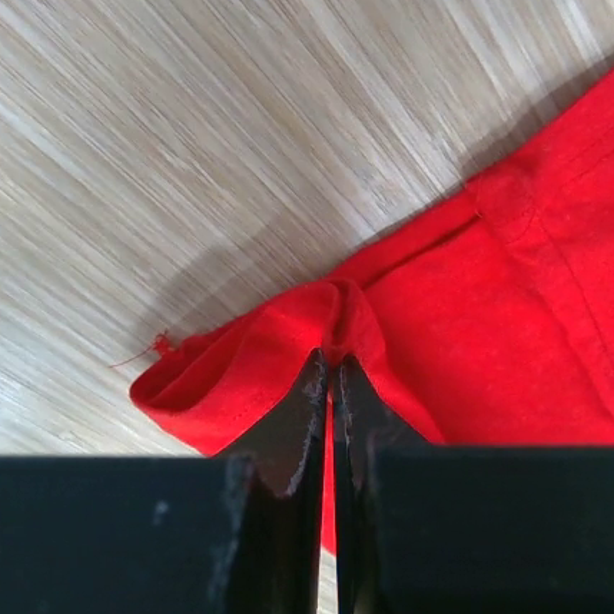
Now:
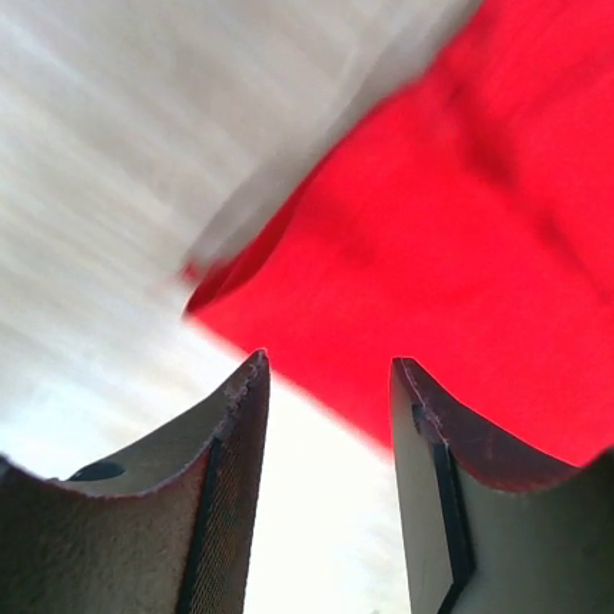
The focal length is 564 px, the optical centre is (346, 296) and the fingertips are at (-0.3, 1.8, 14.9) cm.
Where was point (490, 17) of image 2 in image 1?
[533, 156]
